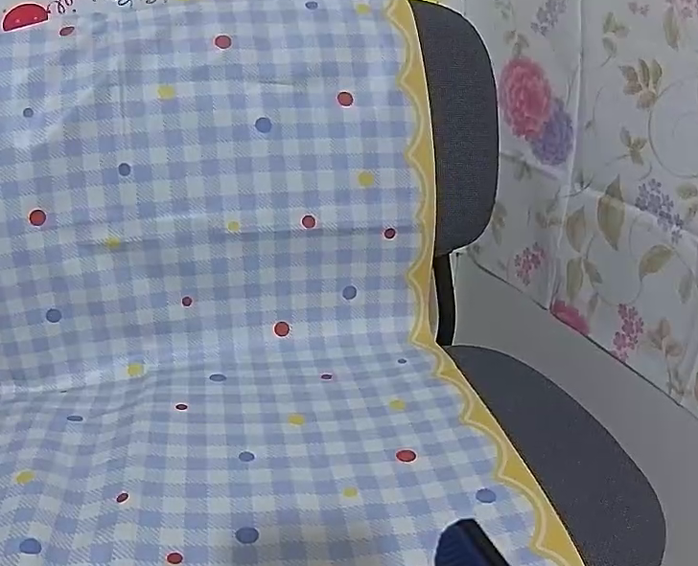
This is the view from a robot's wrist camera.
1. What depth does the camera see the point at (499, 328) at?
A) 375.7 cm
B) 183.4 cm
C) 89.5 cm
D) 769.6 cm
C
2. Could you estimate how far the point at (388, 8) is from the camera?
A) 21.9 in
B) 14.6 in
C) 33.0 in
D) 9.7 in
A
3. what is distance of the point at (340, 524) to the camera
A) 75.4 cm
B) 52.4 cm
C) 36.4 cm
C
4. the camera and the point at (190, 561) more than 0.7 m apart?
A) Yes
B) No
B
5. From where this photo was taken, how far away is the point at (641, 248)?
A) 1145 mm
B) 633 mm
B
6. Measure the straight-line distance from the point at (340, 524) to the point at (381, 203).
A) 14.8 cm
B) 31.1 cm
B
